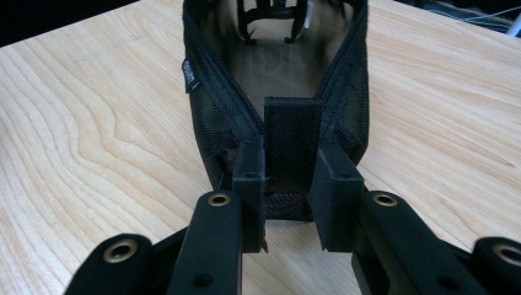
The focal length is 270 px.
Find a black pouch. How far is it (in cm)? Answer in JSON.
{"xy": [275, 63], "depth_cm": 24.2}
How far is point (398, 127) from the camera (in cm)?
19.6
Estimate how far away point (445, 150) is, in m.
0.182
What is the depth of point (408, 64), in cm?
24.7
